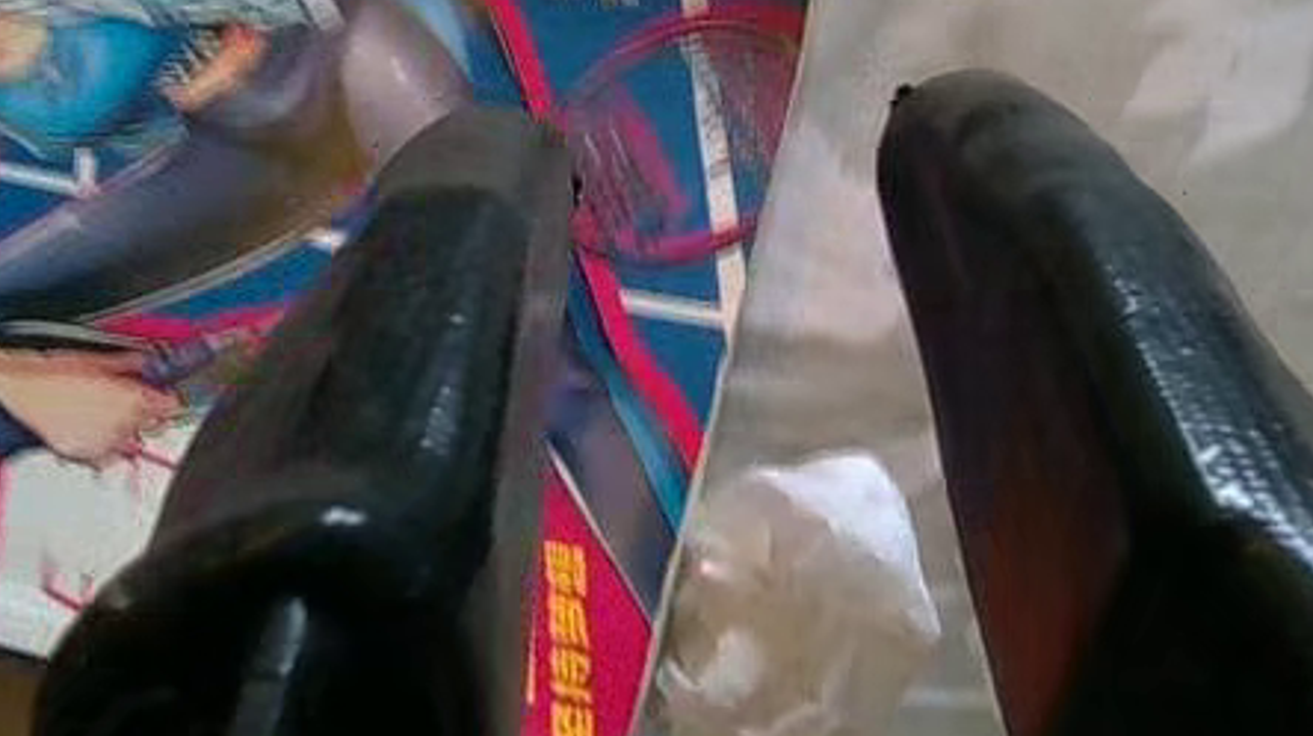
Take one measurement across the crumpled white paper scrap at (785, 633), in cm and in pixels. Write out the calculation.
Physical size ≈ 3.6 cm
Endpoints: (671, 607), (927, 667)
Apparent size = √((927 - 671)² + (667 - 607)²) = 263 px
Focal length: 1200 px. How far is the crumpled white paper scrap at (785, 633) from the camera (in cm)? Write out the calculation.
Depth = focal length · physical size / apparent size = 1200 · 3.6 / 263 = 16.4 cm
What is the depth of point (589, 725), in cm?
15.7
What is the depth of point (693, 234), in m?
0.186
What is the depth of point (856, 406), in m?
0.180
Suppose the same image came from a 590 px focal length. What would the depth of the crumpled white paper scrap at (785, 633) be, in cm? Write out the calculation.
Depth = focal length · physical size / apparent size = 590 · 3.6 / 263 = 8.1 cm
